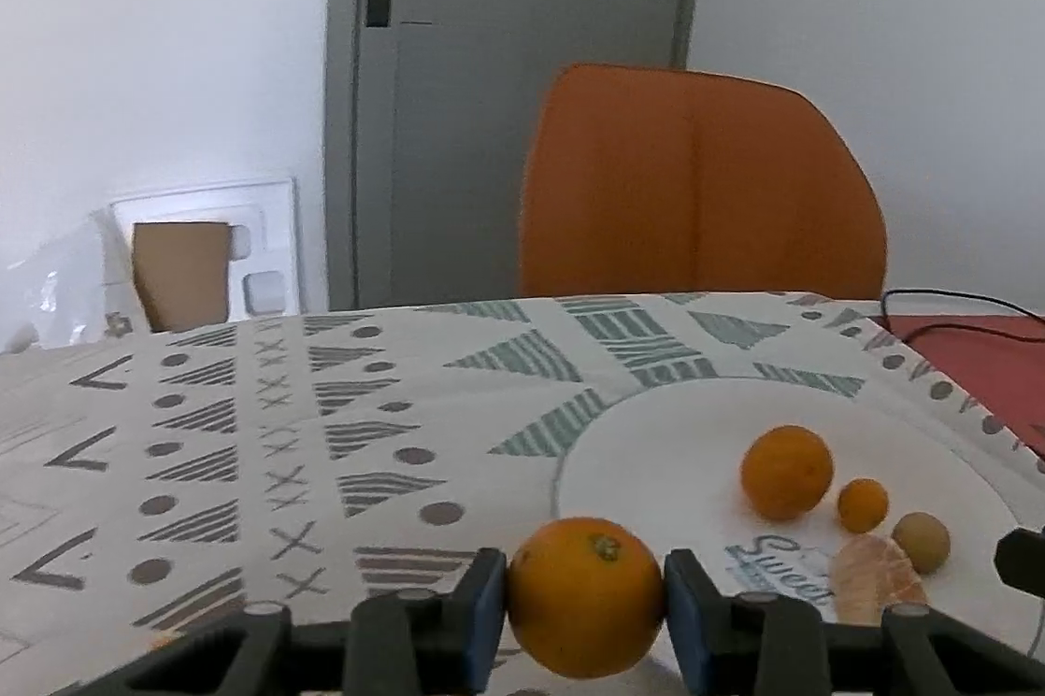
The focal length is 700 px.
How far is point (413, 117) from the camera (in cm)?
148.2
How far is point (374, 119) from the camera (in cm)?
145.1
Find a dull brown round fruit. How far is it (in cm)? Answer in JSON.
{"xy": [921, 533], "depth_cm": 27.9}
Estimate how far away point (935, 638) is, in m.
0.086
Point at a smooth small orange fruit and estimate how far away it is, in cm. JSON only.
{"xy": [583, 579], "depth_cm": 13.1}
